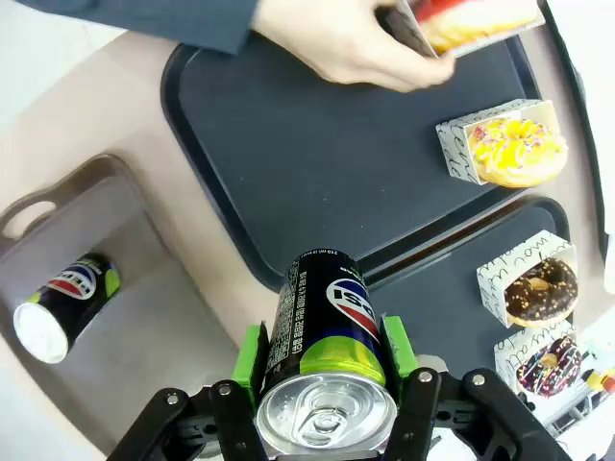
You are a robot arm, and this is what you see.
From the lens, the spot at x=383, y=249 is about 330 millimeters away.
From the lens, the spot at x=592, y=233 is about 366 millimeters away.
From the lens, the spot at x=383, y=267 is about 335 millimeters away.
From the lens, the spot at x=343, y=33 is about 168 millimeters away.
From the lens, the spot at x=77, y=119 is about 256 millimeters away.
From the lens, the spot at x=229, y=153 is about 284 millimeters away.
